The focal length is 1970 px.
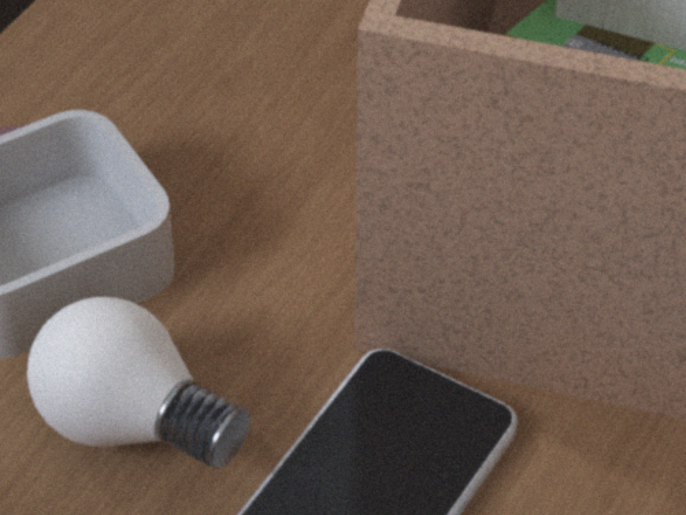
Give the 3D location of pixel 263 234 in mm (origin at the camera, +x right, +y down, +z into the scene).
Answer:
(-34, -10, 837)

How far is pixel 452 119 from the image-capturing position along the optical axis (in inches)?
27.08

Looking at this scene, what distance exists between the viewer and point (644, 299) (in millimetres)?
728

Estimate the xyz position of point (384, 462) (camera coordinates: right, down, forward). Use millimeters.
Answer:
(16, 78, 747)

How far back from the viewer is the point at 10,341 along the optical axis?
785 millimetres

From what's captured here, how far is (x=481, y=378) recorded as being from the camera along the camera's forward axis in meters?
0.785

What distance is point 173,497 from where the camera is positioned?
29.35 inches

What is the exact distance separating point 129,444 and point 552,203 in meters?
0.191

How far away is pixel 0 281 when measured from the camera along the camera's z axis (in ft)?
2.673

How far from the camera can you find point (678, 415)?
771 millimetres

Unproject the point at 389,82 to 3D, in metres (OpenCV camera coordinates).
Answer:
(0.016, -0.061, 0.683)

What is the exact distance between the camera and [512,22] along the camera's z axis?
92.5cm

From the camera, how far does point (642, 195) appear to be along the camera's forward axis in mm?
689
